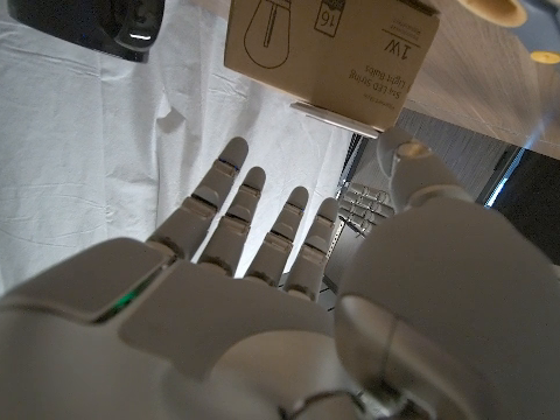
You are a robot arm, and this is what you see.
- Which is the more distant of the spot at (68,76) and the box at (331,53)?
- The spot at (68,76) is further.
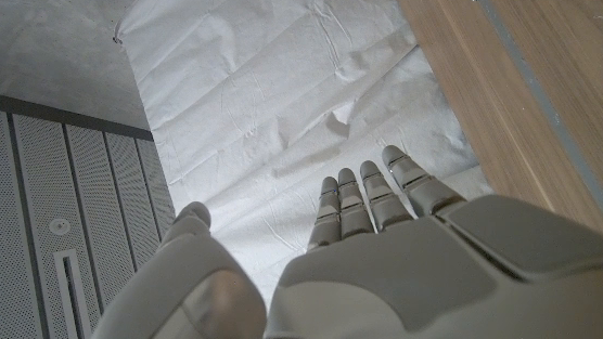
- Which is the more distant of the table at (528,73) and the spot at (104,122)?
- The spot at (104,122) is further.
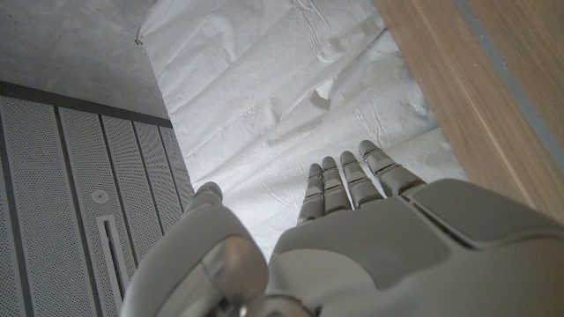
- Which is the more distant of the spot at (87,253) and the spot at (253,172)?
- The spot at (87,253) is further.
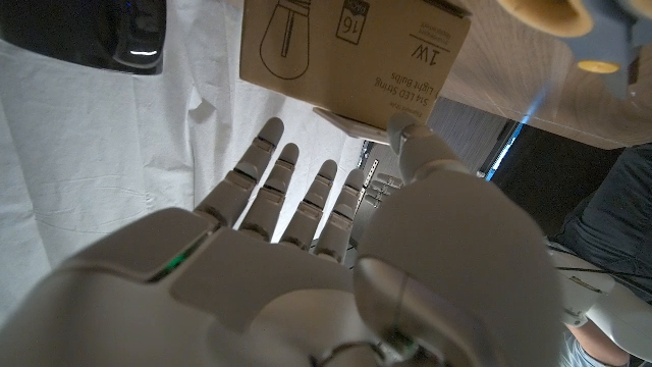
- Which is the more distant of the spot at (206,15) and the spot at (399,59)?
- The spot at (206,15) is further.
